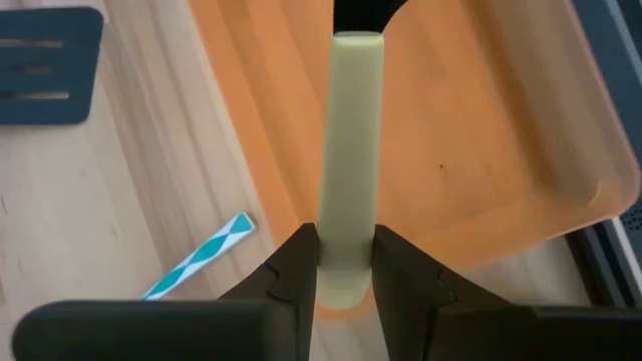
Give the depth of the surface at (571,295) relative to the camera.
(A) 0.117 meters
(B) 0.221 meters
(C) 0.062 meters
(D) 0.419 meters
(B)
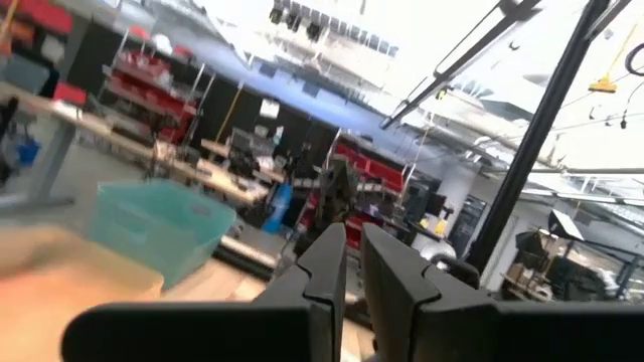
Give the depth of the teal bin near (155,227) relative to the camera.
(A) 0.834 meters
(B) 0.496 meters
(B)
